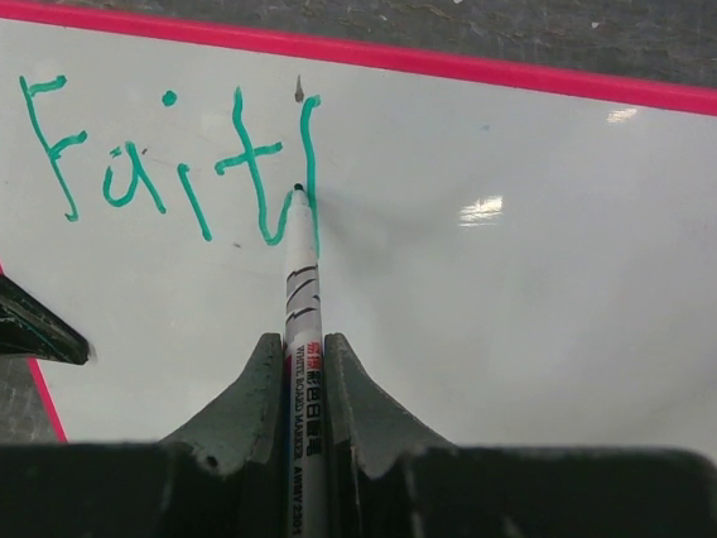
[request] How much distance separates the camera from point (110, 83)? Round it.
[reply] Looking through the camera, point (110, 83) is about 17 centimeters away.
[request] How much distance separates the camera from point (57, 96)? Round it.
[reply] Looking through the camera, point (57, 96) is about 17 centimeters away.
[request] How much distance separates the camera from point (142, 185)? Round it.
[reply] Looking through the camera, point (142, 185) is about 19 centimeters away.
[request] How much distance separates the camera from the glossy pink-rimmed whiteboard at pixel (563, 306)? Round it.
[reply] Looking through the camera, the glossy pink-rimmed whiteboard at pixel (563, 306) is about 19 centimeters away.
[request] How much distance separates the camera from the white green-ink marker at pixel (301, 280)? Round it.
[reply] Looking through the camera, the white green-ink marker at pixel (301, 280) is about 14 centimeters away.
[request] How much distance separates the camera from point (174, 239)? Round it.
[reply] Looking through the camera, point (174, 239) is about 20 centimeters away.
